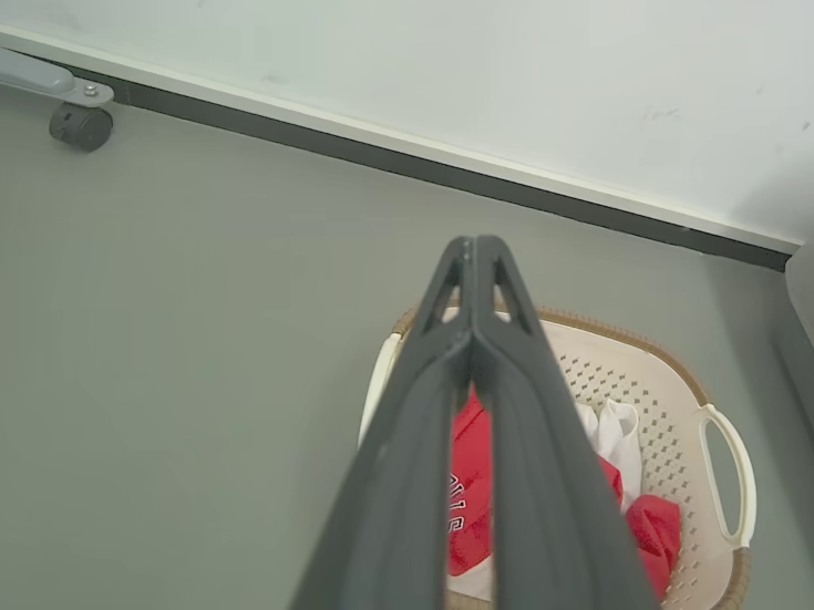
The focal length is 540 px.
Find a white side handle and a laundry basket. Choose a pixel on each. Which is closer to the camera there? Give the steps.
White side handle: pixel (740, 536), depth ≈ 40.1 cm
Laundry basket: pixel (617, 368), depth ≈ 52.4 cm
Depths: 40.1 < 52.4
Closer to the camera: white side handle
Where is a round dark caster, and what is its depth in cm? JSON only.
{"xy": [81, 124], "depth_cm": 58.7}
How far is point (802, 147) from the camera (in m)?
0.722
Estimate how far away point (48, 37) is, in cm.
63.1
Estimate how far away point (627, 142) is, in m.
0.724
